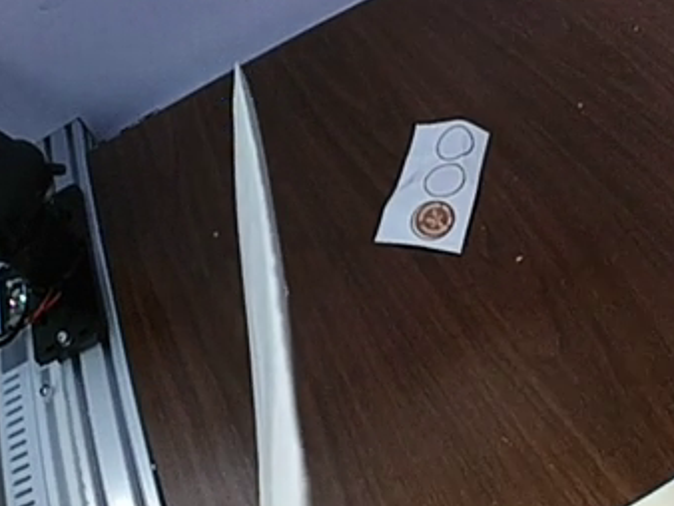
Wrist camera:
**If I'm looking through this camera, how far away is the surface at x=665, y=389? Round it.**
37 cm

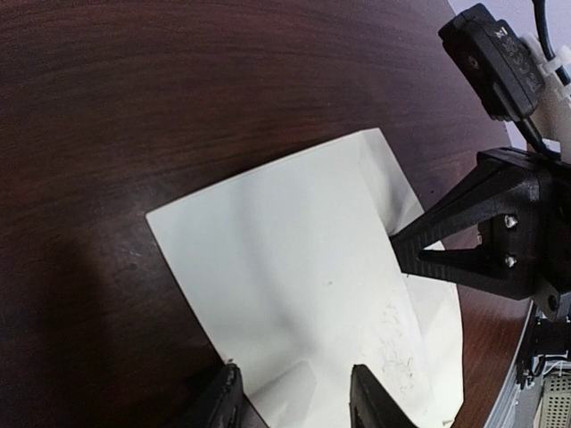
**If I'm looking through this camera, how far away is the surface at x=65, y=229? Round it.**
7 cm

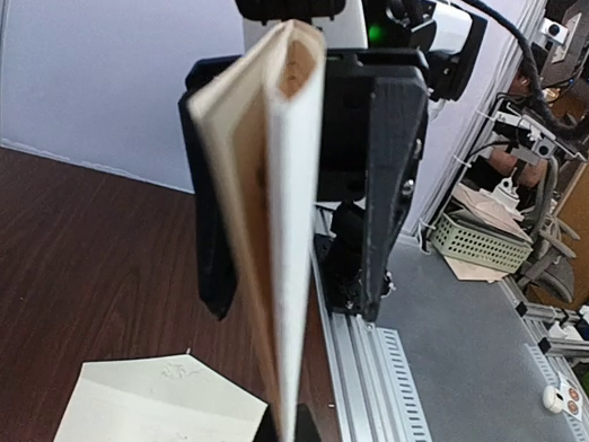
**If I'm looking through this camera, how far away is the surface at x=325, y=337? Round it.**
52 cm

